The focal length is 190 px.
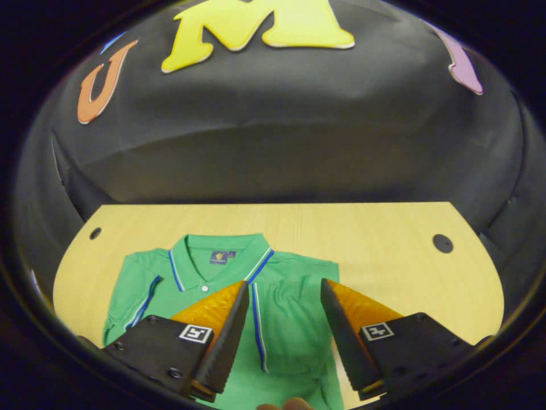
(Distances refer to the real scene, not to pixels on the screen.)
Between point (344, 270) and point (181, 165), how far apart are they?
0.37 m

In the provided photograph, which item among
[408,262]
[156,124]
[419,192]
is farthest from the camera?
[419,192]

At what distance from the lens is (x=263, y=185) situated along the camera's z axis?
1.203 feet

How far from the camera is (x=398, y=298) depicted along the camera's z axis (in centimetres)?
18.1

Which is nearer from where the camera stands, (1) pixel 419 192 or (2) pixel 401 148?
(2) pixel 401 148

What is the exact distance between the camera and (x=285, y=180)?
357 millimetres

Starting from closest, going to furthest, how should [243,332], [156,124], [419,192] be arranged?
[243,332] → [156,124] → [419,192]

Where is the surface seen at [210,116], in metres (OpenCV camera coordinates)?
(-0.110, -0.173, 0.270)

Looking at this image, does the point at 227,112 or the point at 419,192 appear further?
the point at 419,192

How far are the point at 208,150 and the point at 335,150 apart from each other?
23.3 centimetres

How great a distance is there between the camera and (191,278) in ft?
0.76

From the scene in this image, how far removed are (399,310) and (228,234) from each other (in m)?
0.31

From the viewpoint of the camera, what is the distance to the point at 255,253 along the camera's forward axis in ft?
0.88

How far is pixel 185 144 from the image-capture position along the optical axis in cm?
30.7

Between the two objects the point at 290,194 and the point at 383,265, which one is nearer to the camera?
the point at 383,265

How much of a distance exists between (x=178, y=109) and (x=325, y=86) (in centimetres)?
25.6

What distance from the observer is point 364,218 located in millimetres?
330

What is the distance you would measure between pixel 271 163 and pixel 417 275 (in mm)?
340

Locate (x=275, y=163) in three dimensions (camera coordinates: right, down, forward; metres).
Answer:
(0.004, -0.086, 0.330)

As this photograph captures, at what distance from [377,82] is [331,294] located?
13.48 inches

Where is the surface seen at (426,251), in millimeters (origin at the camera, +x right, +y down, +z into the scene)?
(278, 95, 237)

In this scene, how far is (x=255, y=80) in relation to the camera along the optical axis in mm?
226

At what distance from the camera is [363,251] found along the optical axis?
26.3 centimetres
